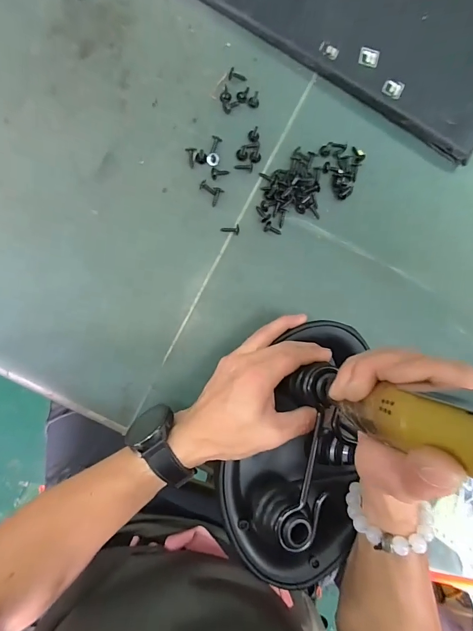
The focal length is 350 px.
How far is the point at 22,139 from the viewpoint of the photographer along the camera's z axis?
38.0cm

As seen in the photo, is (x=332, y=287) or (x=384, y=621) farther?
(x=332, y=287)

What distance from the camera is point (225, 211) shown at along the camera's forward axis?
405mm

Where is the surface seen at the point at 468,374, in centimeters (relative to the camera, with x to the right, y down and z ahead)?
(12.2, 3.1, 18.7)

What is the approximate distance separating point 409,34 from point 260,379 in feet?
1.431

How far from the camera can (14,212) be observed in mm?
378

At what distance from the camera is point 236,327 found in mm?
414

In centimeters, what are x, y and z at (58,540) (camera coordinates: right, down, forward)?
(-13.7, 17.3, 27.3)

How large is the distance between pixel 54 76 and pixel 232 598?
0.564 metres

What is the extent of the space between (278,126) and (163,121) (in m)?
0.134

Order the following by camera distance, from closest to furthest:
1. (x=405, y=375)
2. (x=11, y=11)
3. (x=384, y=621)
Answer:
(x=405, y=375) < (x=384, y=621) < (x=11, y=11)

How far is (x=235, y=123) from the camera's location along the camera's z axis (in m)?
0.409

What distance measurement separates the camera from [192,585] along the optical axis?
33.7cm

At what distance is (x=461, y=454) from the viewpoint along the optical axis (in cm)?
15.2

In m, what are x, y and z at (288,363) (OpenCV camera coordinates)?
(0.045, 0.041, 0.305)

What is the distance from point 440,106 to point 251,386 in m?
0.406

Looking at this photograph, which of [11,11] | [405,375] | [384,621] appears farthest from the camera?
[11,11]

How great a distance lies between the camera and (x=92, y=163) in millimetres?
390

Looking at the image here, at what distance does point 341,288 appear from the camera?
43.9 cm

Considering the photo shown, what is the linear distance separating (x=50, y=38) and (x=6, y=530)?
481 mm

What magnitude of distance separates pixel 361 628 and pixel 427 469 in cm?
23.9

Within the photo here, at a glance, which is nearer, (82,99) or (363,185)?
(82,99)
